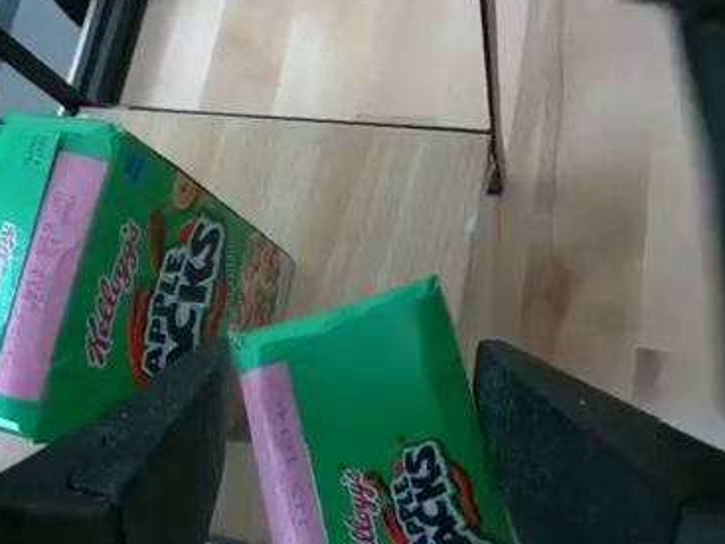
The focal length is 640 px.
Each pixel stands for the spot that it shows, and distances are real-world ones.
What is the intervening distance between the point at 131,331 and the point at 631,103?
0.753 ft

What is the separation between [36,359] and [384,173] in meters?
0.156

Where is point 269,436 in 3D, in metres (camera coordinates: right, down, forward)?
(-0.016, 0.027, 0.106)

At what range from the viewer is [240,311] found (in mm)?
208

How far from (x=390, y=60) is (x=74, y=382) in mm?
231

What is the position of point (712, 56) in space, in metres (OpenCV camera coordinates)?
(0.056, -0.035, 0.109)

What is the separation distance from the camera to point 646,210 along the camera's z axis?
270 mm

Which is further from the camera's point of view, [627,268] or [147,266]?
[627,268]

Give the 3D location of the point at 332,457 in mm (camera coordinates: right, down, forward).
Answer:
(-5, 30, 104)

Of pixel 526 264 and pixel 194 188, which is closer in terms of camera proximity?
pixel 194 188

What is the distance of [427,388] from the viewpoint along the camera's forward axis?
0.105 metres

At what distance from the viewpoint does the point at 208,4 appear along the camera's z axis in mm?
348

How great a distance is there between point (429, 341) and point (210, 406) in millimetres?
38

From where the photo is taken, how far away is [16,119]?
142 millimetres

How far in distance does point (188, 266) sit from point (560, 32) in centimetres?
21.2

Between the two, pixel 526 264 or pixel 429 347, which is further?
pixel 526 264

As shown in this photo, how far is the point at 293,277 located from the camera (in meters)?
0.250

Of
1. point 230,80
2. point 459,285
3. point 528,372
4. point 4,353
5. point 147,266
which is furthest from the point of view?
point 230,80

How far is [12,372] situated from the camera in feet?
0.414

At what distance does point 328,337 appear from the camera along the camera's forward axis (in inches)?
4.23

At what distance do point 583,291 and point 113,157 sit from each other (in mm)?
197

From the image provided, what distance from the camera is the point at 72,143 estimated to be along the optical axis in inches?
5.34

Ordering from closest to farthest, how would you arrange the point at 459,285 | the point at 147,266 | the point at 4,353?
the point at 4,353, the point at 147,266, the point at 459,285
